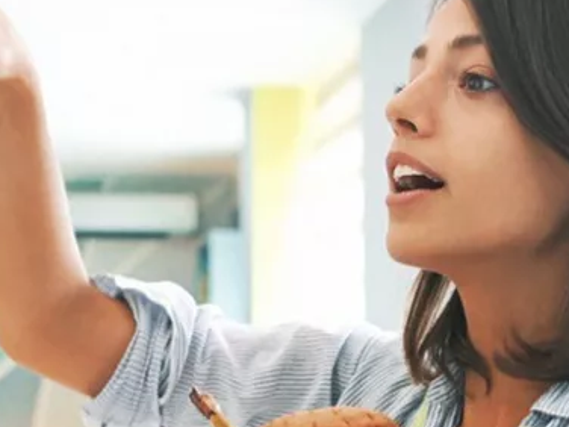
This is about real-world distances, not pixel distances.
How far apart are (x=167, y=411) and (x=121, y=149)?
567 cm

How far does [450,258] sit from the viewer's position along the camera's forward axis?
0.91 metres

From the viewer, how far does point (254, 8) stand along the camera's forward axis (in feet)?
13.0

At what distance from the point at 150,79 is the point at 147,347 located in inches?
157

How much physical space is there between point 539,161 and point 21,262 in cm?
40

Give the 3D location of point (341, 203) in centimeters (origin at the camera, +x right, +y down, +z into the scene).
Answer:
(23, -4, 538)

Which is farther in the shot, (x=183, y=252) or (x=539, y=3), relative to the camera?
(x=183, y=252)

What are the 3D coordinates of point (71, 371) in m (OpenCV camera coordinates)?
(-0.17, 0.13, 1.08)

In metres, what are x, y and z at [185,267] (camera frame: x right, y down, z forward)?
(-0.57, 0.31, 7.54)

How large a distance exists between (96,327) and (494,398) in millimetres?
321

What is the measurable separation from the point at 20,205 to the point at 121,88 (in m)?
4.20

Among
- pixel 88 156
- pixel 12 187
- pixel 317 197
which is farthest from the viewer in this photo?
pixel 88 156

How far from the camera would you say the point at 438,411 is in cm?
97

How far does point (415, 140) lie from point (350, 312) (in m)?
4.47

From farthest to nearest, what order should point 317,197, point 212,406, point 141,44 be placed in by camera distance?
point 317,197
point 141,44
point 212,406

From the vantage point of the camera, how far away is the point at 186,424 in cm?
114

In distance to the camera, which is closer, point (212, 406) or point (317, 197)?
point (212, 406)

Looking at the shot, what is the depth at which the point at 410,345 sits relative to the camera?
3.45ft

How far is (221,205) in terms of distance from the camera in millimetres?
7608

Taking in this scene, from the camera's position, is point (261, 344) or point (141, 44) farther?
point (141, 44)

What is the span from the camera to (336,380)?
1.12 metres

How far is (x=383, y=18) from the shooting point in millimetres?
3922

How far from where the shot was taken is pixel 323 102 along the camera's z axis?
16.7 ft
